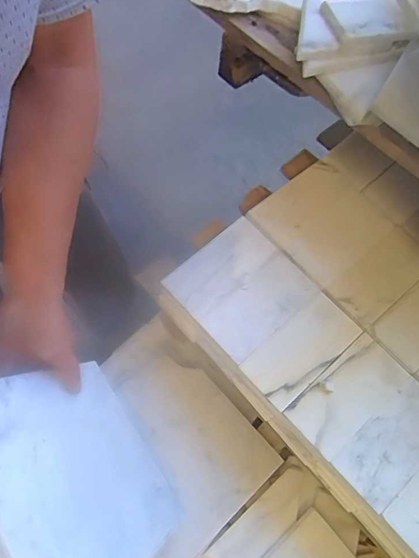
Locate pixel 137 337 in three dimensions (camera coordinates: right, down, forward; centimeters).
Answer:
(-11.4, 9.4, 65.0)

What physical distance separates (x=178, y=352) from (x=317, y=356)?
23.7 cm

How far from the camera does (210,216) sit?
60.30 inches

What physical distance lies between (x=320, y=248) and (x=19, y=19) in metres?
0.435

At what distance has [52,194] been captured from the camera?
40.7cm

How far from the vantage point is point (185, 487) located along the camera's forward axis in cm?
53.3

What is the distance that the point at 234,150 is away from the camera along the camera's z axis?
175.9 cm

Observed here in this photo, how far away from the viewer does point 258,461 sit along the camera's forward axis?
0.557 meters

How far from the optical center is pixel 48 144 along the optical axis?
15.41 inches

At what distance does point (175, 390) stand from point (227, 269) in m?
0.203

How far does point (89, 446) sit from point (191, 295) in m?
0.218

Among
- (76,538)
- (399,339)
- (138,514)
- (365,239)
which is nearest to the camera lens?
(76,538)

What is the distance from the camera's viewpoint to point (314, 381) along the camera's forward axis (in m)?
0.483

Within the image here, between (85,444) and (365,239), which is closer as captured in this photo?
(85,444)

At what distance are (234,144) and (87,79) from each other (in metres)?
1.466

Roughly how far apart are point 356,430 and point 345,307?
15.7 centimetres

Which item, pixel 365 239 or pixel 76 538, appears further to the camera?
pixel 365 239

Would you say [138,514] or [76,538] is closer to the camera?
[76,538]

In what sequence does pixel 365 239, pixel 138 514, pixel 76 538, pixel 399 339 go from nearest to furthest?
pixel 76 538
pixel 138 514
pixel 399 339
pixel 365 239

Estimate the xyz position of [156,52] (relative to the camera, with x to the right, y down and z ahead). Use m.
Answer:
(-0.261, -1.125, 2.162)

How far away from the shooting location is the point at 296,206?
0.600 metres

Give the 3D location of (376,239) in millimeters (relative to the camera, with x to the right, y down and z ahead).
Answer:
(240, -55, 581)

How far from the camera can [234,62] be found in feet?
2.020
